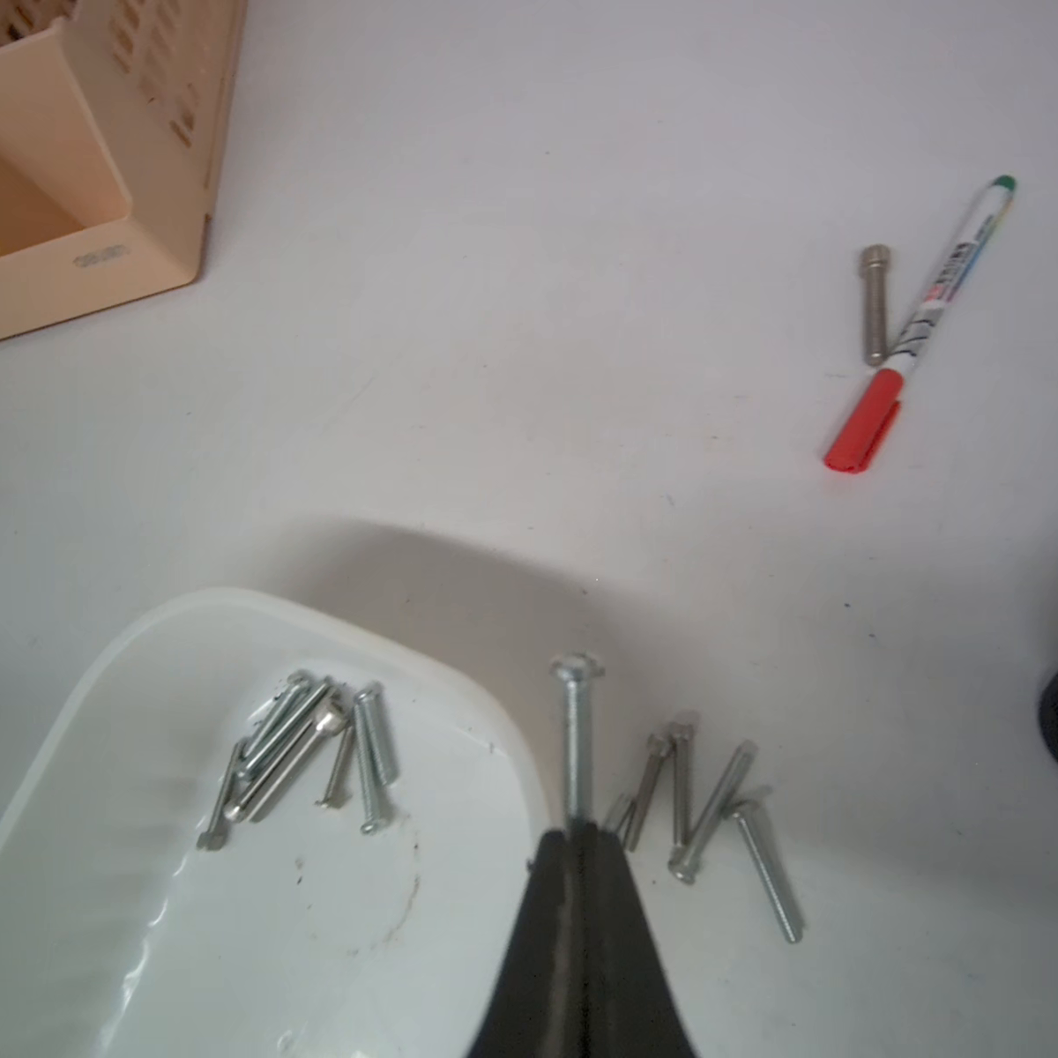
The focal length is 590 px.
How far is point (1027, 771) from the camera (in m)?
0.180
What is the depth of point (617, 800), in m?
0.199
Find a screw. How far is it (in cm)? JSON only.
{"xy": [682, 865], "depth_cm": 18.7}
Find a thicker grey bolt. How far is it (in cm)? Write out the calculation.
Position in the image: (876, 258)
Opposite edges: (871, 365), (875, 244)
Apparent span = √((875 - 871)² + (365 - 244)²) = 121 px
Real span ≈ 5.1 cm
Distance from the camera = focal length × real span / apparent span = 590 × 5.1 / 121 = 24.9 cm
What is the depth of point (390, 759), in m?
0.219
